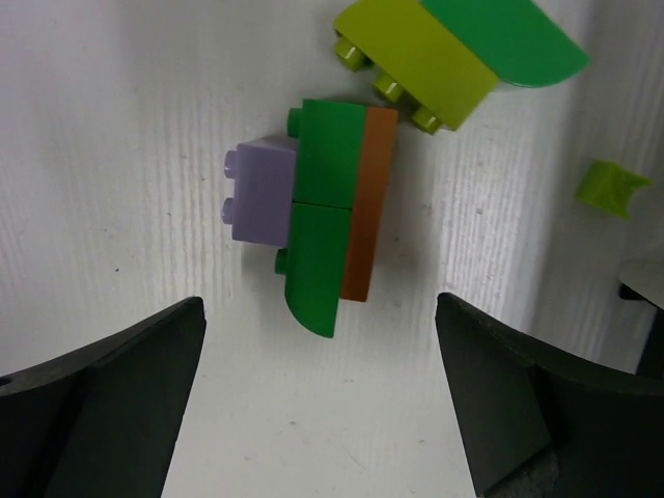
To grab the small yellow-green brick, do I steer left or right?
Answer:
Right
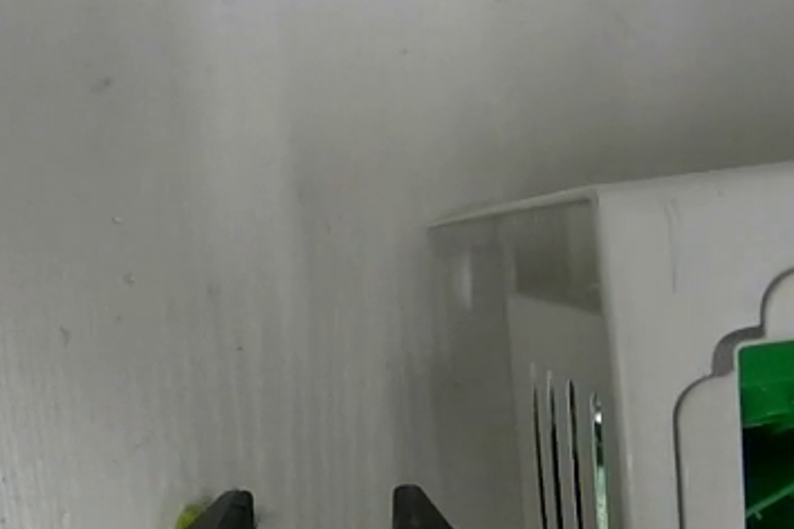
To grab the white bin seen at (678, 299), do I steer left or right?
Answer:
Right
